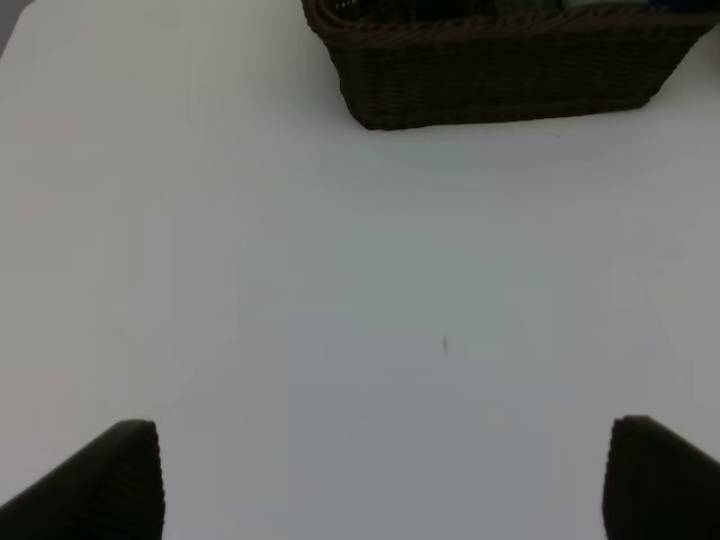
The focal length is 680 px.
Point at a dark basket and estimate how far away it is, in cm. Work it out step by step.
Pixel: (506, 80)
Opposite edges: (334, 65), (676, 65)
Apparent span = 676 − 334 = 342 px
True span ≈ 24.0 cm
Distance = focal length × true span / apparent span = 680 × 24.0 / 342 = 47.7 cm
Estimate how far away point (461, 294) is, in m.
0.443
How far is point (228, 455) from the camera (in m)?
0.382
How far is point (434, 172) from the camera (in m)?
0.502
